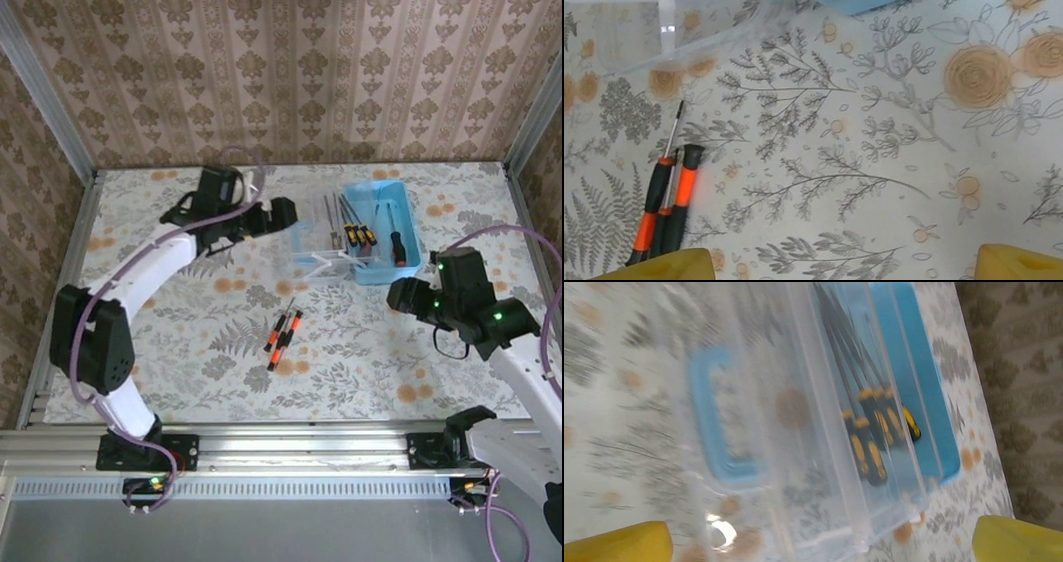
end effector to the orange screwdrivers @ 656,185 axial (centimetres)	21.3
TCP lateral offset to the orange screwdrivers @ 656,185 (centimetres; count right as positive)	-15.0
